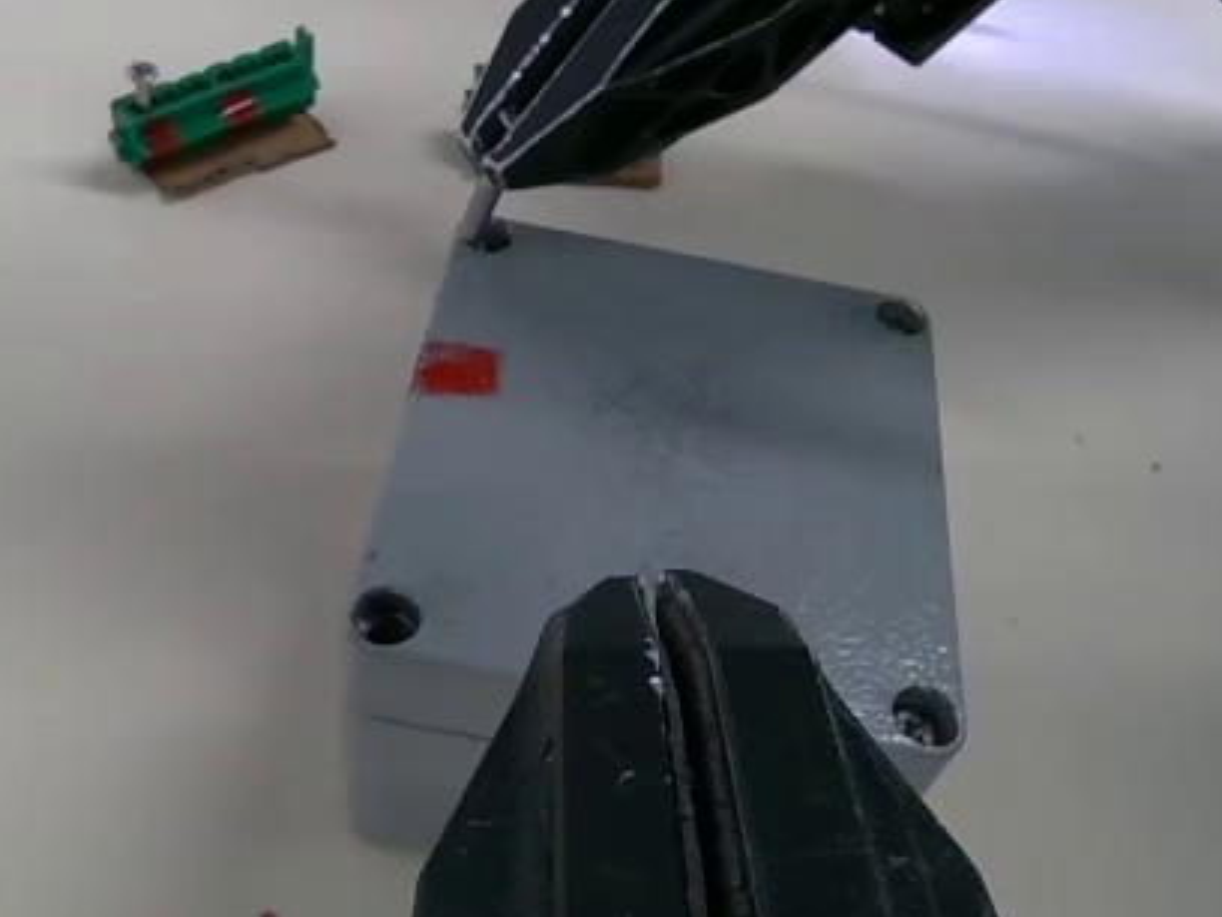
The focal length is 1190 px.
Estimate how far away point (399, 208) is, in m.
0.234
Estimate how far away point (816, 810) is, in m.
0.064
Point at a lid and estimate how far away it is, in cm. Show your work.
Position in the image: (675, 445)
Opposite edges: (390, 468), (944, 527)
Size in pixels = √((944 − 390)² + (527 − 468)²) = 557 px
Real size ≈ 6.8 cm
Distance from the camera = focal length × real size / size in pixels = 1190 × 6.8 / 557 = 14.5 cm
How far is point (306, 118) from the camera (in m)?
0.248
